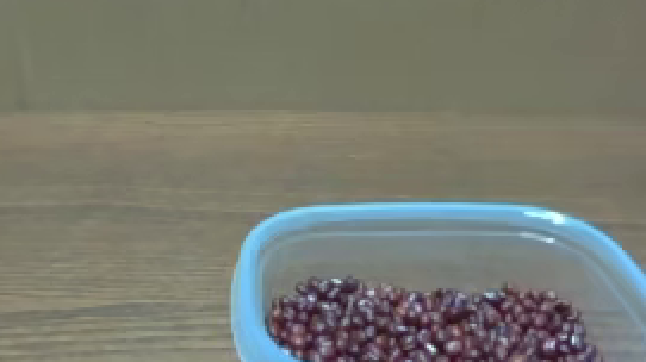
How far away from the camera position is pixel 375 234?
35.7cm

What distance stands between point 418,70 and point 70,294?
1.111 feet

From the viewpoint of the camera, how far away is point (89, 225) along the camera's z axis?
1.526 feet

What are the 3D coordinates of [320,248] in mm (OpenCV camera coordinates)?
(-2, 30, 353)

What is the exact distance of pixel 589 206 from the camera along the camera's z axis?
522 millimetres

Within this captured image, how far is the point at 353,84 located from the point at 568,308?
312 millimetres

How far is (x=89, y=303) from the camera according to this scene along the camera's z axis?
400mm

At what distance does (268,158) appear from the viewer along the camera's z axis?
1.823 ft

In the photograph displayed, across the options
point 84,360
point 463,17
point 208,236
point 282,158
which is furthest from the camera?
point 463,17

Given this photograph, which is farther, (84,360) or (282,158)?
(282,158)

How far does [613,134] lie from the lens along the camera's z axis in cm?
61.9

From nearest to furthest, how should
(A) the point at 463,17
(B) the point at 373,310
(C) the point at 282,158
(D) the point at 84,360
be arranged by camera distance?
(B) the point at 373,310 → (D) the point at 84,360 → (C) the point at 282,158 → (A) the point at 463,17

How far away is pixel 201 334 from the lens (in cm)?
38.7

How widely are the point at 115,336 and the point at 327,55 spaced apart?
312mm

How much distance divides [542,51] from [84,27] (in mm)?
356

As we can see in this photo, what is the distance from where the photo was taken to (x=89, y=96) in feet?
2.006

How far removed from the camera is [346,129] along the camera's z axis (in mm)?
607

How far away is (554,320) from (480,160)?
9.08 inches

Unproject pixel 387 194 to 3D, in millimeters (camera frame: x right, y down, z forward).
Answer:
(39, 8, 520)

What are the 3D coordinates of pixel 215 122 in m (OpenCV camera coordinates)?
(-0.086, -0.046, 0.605)

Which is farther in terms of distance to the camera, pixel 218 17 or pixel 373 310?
pixel 218 17

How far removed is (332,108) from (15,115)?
0.259m

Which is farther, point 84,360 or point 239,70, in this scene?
point 239,70
